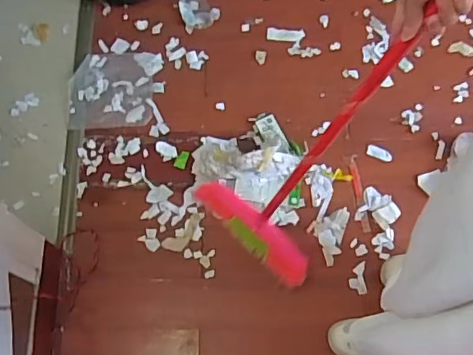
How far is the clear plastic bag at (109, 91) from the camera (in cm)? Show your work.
Edges: (68, 89), (160, 89)
Real size ≈ 26.3 cm
Size in the image = 160 - 68 = 92 px
Focal length ≈ 520 px
Depth = focal length · real size / size in the image = 520 · 26.3 / 92 = 148.7 cm
